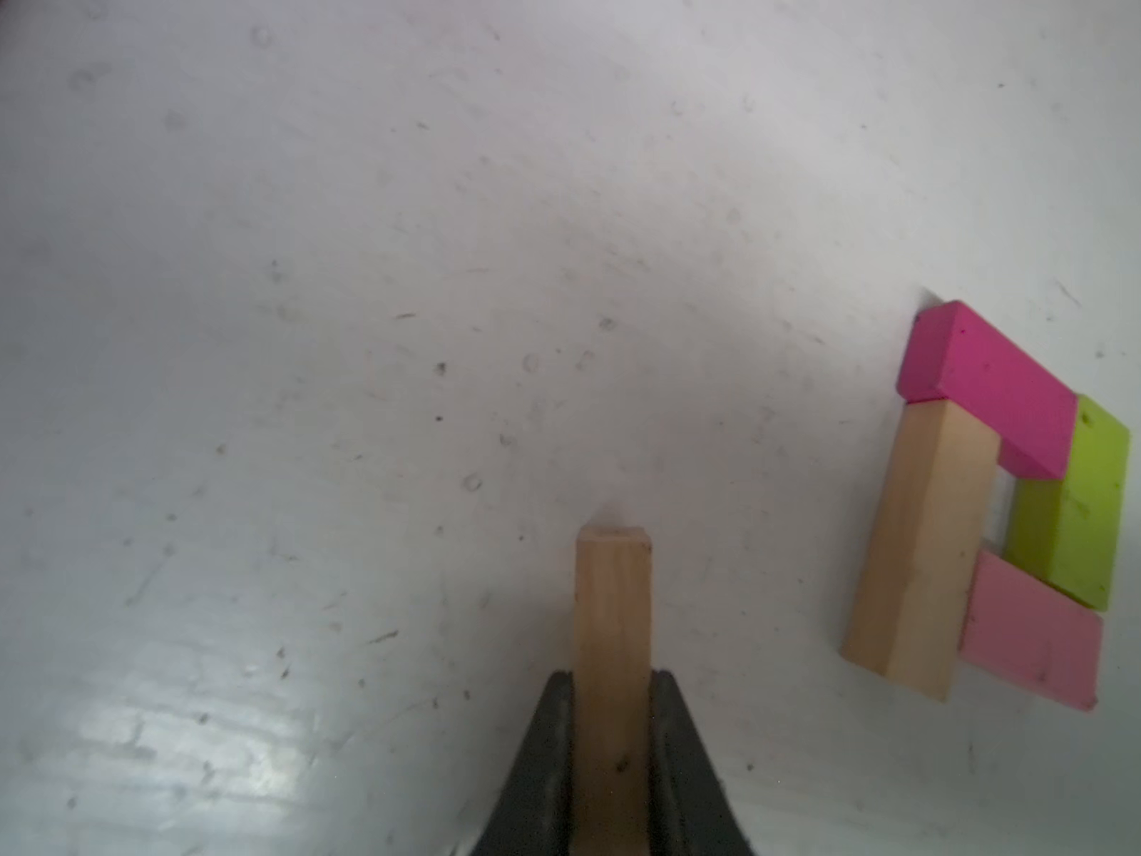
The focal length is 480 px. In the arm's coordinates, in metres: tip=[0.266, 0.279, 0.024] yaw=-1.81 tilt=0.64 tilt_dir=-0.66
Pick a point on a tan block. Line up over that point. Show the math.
Tan block: at (612, 593)
Spot straight below the gripper: (613, 697)
Offset right in the image ≈ -0.002 m
Offset up in the image ≈ 0.020 m
Image right, in the arm's axes = (cos(yaw), sin(yaw)) = (cos(-1.81), sin(-1.81)) = (-0.237, -0.972)
Image up, in the arm's axes = (-sin(yaw), cos(yaw)) = (0.972, -0.237)
Move = offset right × image right + offset up × image up = -0.002 × (-0.237, -0.972) + 0.020 × (0.972, -0.237) = (0.020, -0.003) m
Target = tip + move = (0.266, 0.279) + (0.020, -0.003) = (0.286, 0.276) m
Length of the move = √(0.020² + (-0.003)²) = 0.02022 m
Lined up before the move (within 0.02 m)? 0.02022 ≥ 0.02, so no
